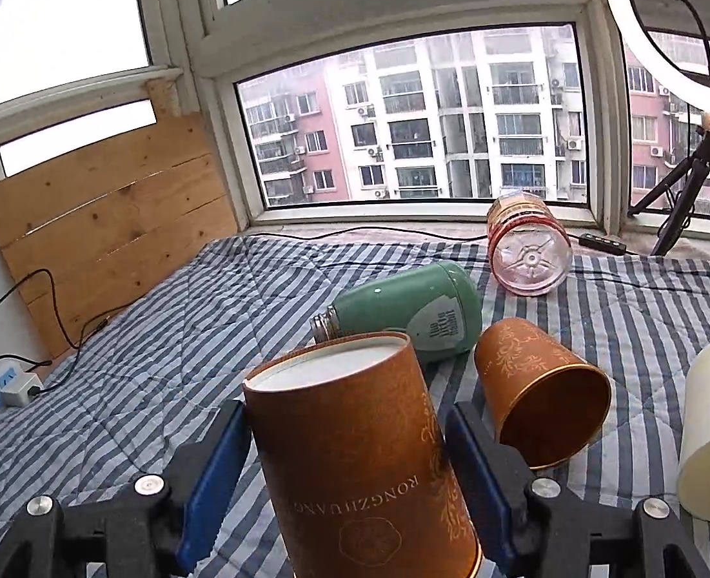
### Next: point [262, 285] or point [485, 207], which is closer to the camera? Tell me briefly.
Point [262, 285], I think.

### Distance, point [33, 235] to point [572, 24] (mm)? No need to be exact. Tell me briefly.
Estimated: 834 mm.

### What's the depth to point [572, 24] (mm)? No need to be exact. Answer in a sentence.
It's 415 mm away.

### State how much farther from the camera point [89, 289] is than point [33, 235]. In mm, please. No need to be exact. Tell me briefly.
Around 88 mm deeper.

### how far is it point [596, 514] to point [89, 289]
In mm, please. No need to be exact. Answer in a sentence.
I'd say 658 mm.

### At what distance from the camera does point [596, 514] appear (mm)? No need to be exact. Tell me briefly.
Estimated at 65 mm.

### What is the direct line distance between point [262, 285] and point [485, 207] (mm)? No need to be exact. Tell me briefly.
Around 380 mm, point to point.

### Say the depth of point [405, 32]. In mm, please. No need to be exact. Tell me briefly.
Roughly 525 mm.

